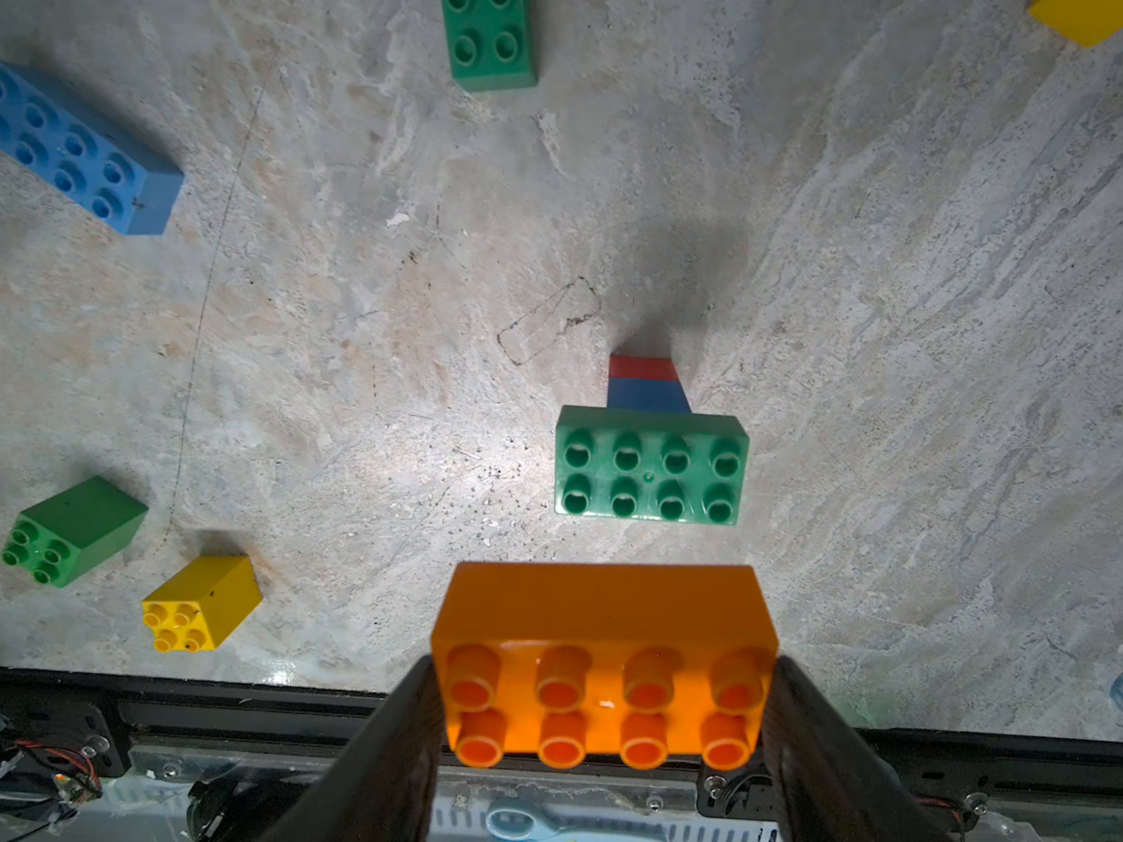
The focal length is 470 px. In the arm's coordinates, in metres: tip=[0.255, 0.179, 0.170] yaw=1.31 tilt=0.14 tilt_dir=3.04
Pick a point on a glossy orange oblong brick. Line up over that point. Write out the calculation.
Glossy orange oblong brick: at (607, 626)
Going straight down, the gripper lands at: (602, 685)
Error right in the image ≈ 0.001 m
Error up in the image ≈ 0.017 m
Image right, in the arm's axes = (cos(yaw), sin(yaw)) = (cos(1.31), sin(1.31)) = (0.258, 0.966)
Image up, in the arm's axes = (-sin(yaw), cos(yaw)) = (-0.966, 0.258)
Move = error right * image right + error up * image up = 0.001 * (0.258, 0.966) + 0.017 * (-0.966, 0.258) = (-0.016, 0.005) m
New position = tip + move = (0.255, 0.179) + (-0.016, 0.005) = (0.239, 0.184) m
Length of the move = sqrt((-0.016)^2 + 0.005^2) = 0.017 m
Lined up before the move (within 0.02 m)? 0.017 < 0.02, so yes
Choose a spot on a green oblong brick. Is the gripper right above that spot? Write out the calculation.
Green oblong brick: at (650, 467)
Going straight down, the gripper lands at: (602, 685)
Error right in the image ≈ 0.014 m
Error up in the image ≈ 0.014 m
Image right, in the arm's axes = (cos(yaw), sin(yaw)) = (cos(1.31), sin(1.31)) = (0.258, 0.966)
Image up, in the arm's axes = (-sin(yaw), cos(yaw)) = (-0.966, 0.258)
Move = error right * image right + error up * image up = 0.014 * (0.258, 0.966) + 0.014 * (-0.966, 0.258) = (-0.010, 0.017) m
New position = tip + move = (0.255, 0.179) + (-0.010, 0.017) = (0.245, 0.196) m
Length of the move = sqrt((-0.010)^2 + 0.017^2) = 0.01972 m
Lined up (within 0.02 m)? 0.01972 < 0.02, so yes
